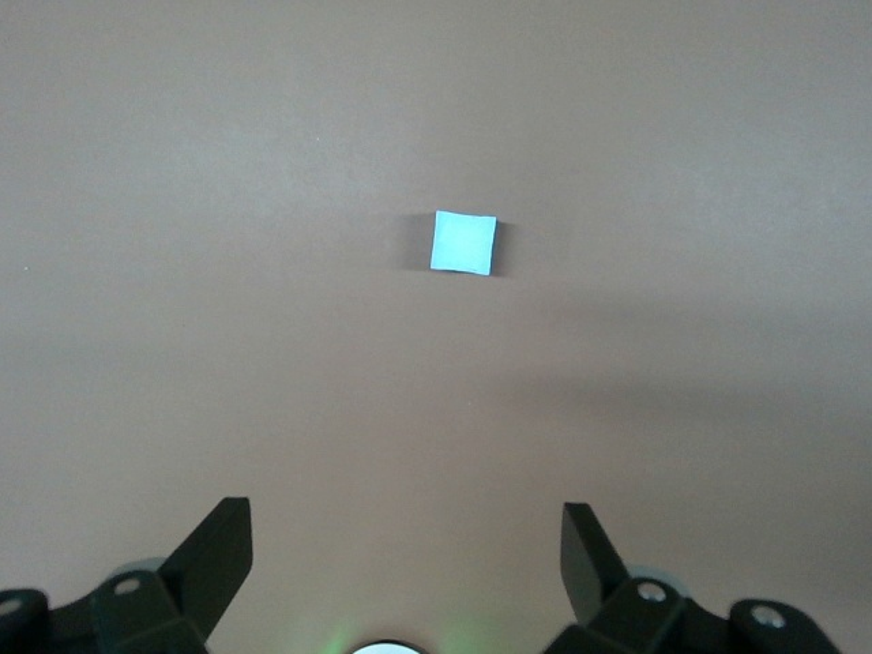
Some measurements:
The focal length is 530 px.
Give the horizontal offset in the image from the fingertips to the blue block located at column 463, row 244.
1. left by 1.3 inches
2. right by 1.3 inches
2
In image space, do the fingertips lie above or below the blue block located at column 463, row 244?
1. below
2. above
1
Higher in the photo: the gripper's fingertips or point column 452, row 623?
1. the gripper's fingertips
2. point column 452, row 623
1
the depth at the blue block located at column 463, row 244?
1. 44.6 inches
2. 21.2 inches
2
